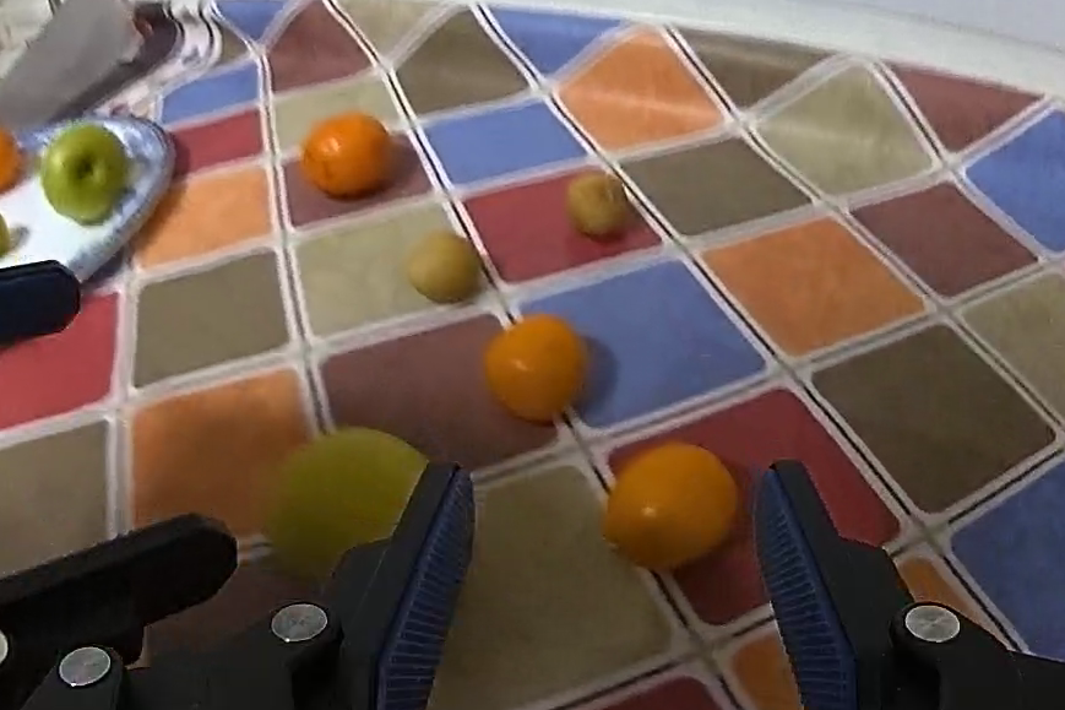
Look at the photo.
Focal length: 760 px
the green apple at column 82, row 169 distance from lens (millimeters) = 301
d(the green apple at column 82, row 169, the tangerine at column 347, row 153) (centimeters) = 14.3
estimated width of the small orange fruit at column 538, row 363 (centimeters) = 3.2
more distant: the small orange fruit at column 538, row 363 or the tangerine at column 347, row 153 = tangerine
